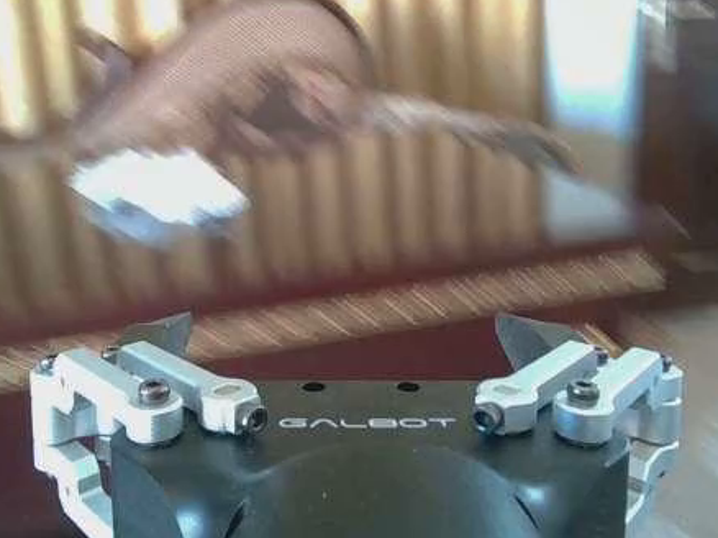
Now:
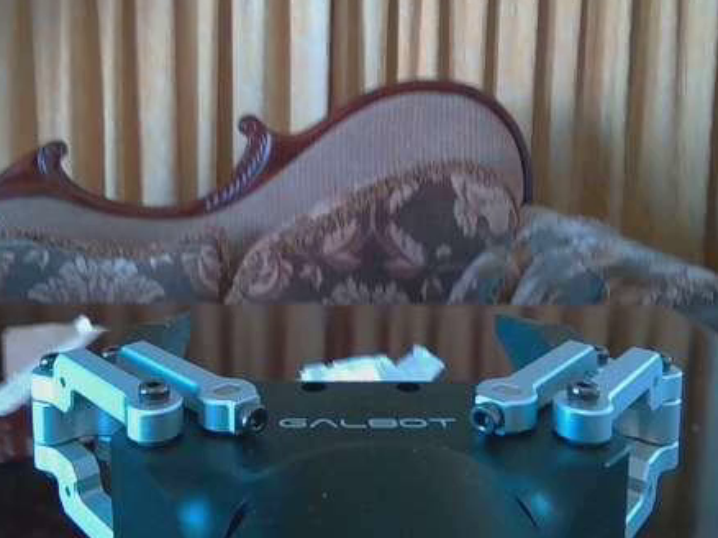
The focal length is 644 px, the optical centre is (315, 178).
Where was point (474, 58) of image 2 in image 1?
out of view
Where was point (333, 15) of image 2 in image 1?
out of view
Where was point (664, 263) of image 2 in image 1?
[468, 120]
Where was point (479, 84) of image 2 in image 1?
out of view
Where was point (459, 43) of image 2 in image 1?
out of view
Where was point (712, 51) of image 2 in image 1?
out of view
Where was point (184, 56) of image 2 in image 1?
out of view
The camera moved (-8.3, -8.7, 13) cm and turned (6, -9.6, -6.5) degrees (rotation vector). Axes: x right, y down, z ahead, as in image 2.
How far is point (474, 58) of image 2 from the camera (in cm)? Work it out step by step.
In image 1: out of view, so can't triangulate
Depth by eye ≈ 238.4 cm
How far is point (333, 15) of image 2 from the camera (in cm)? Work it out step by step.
In image 1: out of view, so can't triangulate
Depth by eye ≈ 229.0 cm
